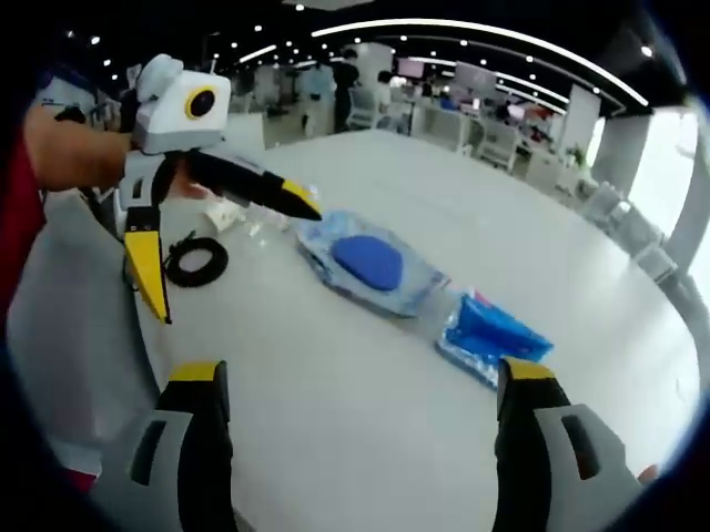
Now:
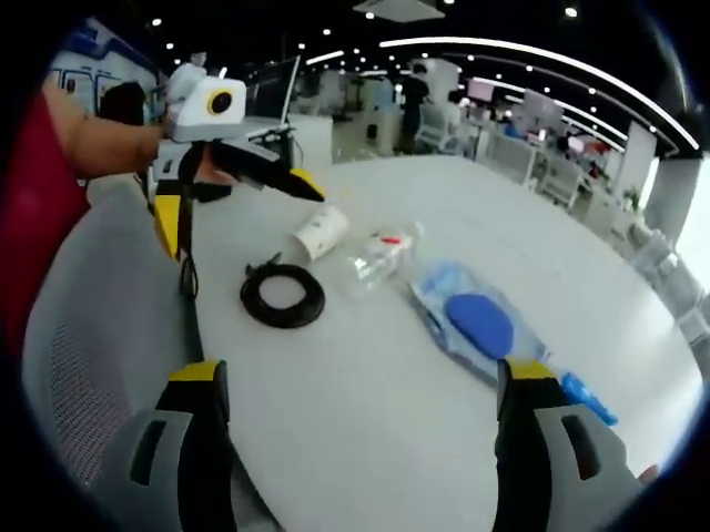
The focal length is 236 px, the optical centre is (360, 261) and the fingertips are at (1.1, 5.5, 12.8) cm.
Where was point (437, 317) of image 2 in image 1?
[321, 258]
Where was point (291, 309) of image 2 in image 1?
[200, 271]
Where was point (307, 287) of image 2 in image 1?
[215, 253]
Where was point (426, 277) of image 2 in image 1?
[312, 226]
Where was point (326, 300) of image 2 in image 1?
[229, 260]
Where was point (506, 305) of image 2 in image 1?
[397, 242]
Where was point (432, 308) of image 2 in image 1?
[316, 251]
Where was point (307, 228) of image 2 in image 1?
[213, 205]
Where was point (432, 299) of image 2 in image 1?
[317, 244]
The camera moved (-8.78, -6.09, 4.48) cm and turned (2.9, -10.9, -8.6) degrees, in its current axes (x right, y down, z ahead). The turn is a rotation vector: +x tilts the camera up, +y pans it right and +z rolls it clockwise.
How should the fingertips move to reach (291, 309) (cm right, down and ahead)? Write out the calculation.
In image 1: (200, 271)
Lens distortion: too large to triangulate
Estimated depth: about 27.6 cm
Right of the camera: about -8.4 cm
Down from the camera: about 5.9 cm
From the fingertips = (right, down, depth) - fingertips = (-8.4, 5.9, 27.6) - (1.1, 5.5, 12.8) = (-9.5, 0.4, 14.8) cm
Between the fingers? no
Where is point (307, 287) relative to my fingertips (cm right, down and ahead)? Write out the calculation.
In image 1: (215, 253)
Lens distortion: too large to triangulate
Estimated depth: about 31.1 cm
Right of the camera = (x - centre x) * depth / focal length = (307 - 360) * 31.1 / 236 = -7.0 cm
Down from the camera = (y - centre y) * depth / focal length = (287 - 261) * 31.1 / 236 = 3.4 cm
From the fingertips = (right, down, depth) - fingertips = (-7.0, 3.4, 31.1) - (1.1, 5.5, 12.8) = (-8.1, -2.1, 18.3) cm
Between the fingers? no
